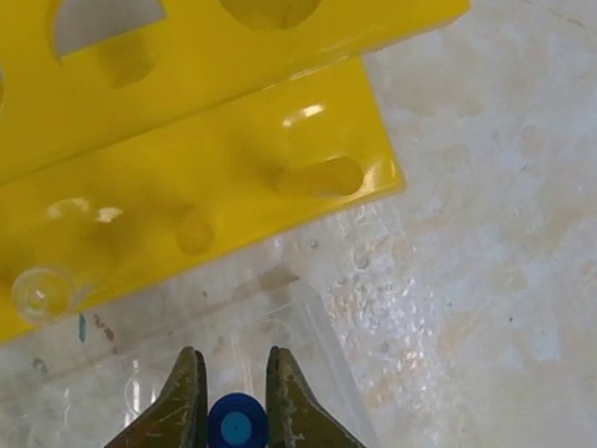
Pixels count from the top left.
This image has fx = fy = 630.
Prompt: Taking depth into account, what's the distance between the spot at (549, 62) and the spot at (337, 391)?
Response: 13.5 centimetres

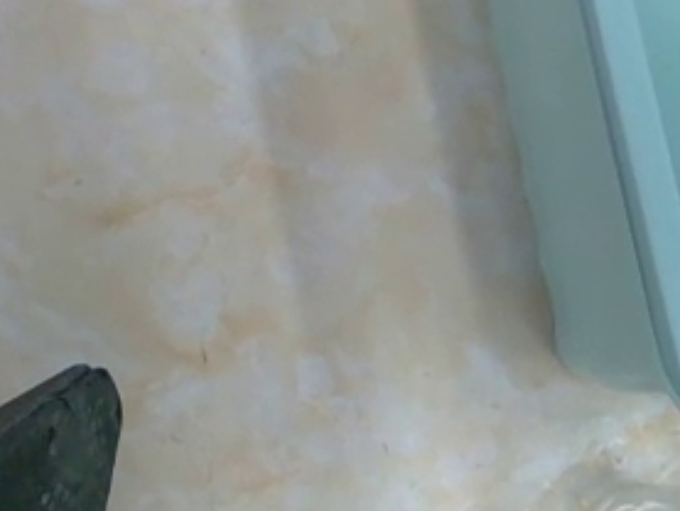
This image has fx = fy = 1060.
Prompt: Taking depth into account, what's the distance between the spot at (293, 458) and the spot at (104, 18)?
Response: 17.6 centimetres

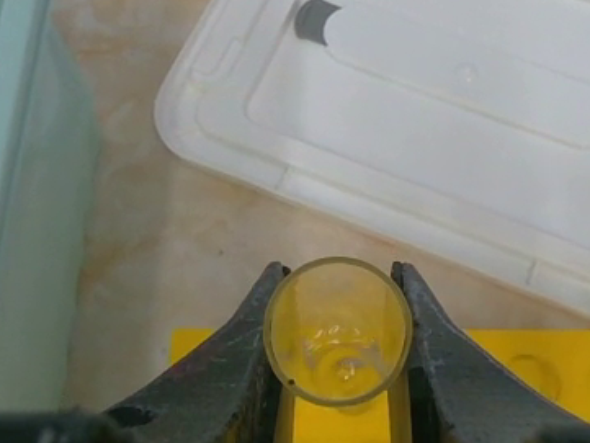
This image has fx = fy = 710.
Prompt: Taking depth into account, what's the distance between the spot at (581, 265) and the spot at (121, 283)?
Response: 23.0 centimetres

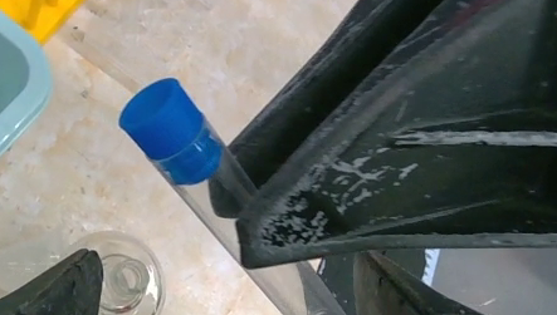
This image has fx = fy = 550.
Prompt: Taking depth into account, what's the distance between the spot at (265, 1) and the spot at (165, 124)?
Response: 54.3 centimetres

